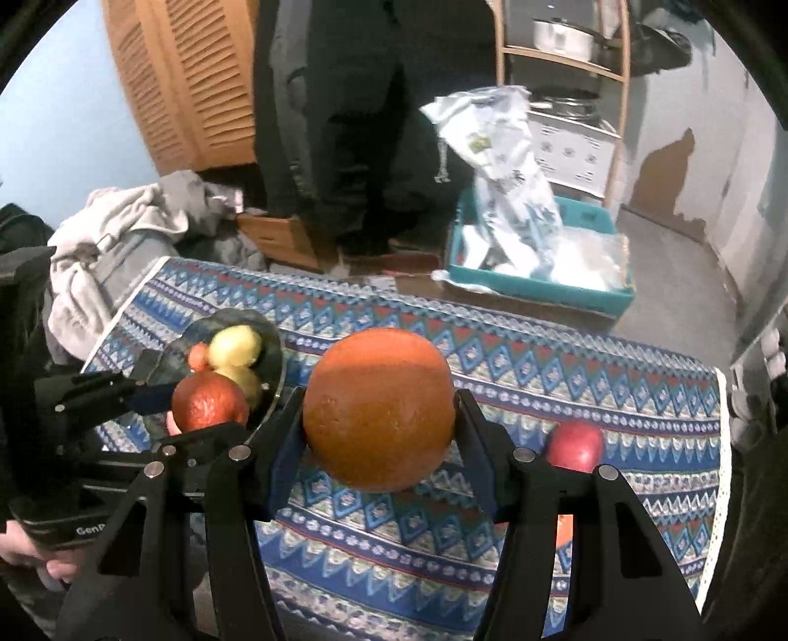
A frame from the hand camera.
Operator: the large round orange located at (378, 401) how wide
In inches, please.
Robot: 2.0 inches
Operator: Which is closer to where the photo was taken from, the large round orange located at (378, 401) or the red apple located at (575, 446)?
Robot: The large round orange
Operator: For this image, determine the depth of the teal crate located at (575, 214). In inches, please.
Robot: 21.7 inches
